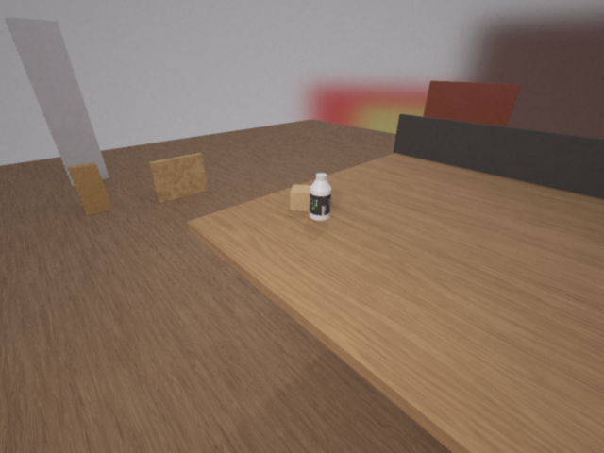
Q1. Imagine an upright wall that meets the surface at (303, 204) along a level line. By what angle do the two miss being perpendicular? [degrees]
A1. 90°

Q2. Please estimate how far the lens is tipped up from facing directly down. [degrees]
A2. 61°

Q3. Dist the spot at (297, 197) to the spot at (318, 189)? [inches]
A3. 3.8 inches

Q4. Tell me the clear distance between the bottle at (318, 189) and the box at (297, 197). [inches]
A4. 0.4 inches

